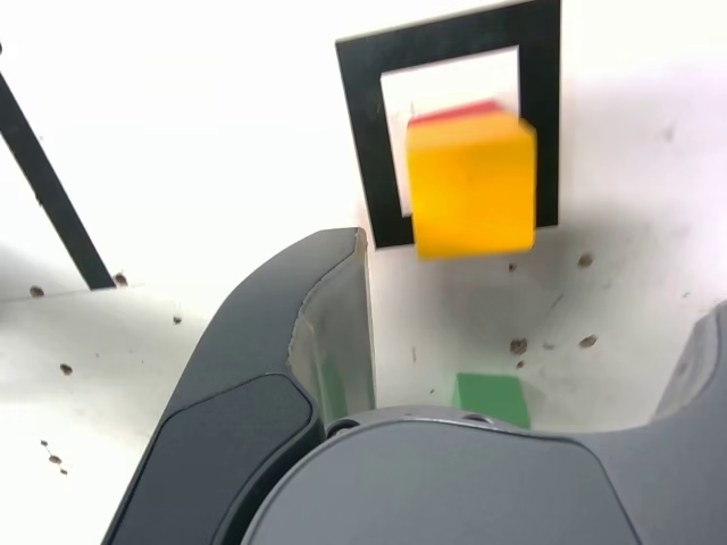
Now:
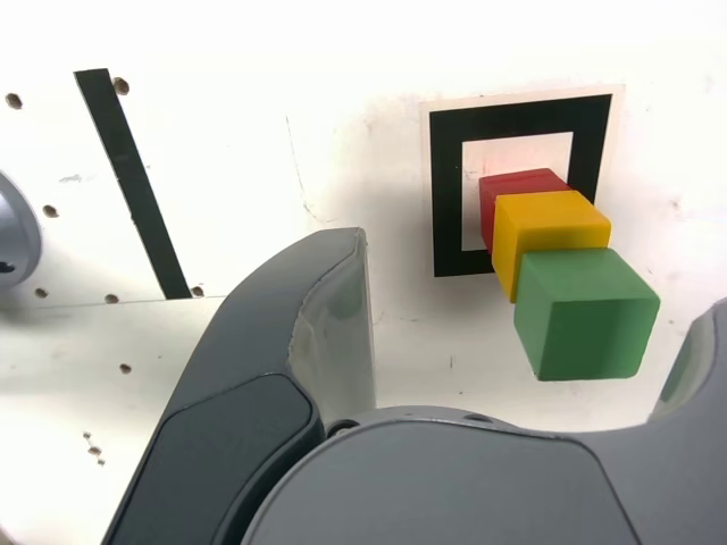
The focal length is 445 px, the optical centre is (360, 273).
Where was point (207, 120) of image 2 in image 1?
[90, 77]
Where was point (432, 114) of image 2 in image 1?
[339, 45]
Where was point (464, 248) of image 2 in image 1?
[403, 212]
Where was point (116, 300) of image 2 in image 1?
[41, 293]
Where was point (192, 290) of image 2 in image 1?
[114, 278]
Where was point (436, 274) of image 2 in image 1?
[377, 245]
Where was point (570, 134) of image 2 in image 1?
[515, 48]
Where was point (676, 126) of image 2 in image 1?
[656, 26]
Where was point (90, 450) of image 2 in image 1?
[51, 458]
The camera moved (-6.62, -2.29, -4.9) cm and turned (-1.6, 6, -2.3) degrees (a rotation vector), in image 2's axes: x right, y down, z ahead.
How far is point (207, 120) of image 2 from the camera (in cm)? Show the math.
Match in image 1: (90, 77)
Lens distortion: small
Without the rotation = (90, 77) rotated by (1.6, -6, 2.3) degrees = (27, 34)
Shift in x = 27 − 207 = -180 px
Pixels from centre = 27 − 360 = -333 px
Depth = (focal length × move right − pixels from centre × move ahead) ÷ shift = (445 × (-6.62) − (-333) × (-4.9)) ÷ (-180) = (-2945.9 − 1631.7) ÷ (-180) = -4577.6 ÷ (-180) = 25.4 cm
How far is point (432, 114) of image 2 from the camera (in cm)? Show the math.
Match in image 1: (339, 45)
Lens distortion: small
Without the rotation = (339, 45) rotated by (1.6, -6, 2.3) degrees = (301, 25)
Shift in x = 301 − 432 = -131 px
Pixels from centre = 301 − 360 = -59 px
Depth = (focal length × move right − pixels from centre × move ahead) ÷ shift = (445 × (-6.62) − (-59) × (-4.9)) ÷ (-131) = (-2945.9 − 289.1) ÷ (-131) = -3235 ÷ (-131) = 24.7 cm
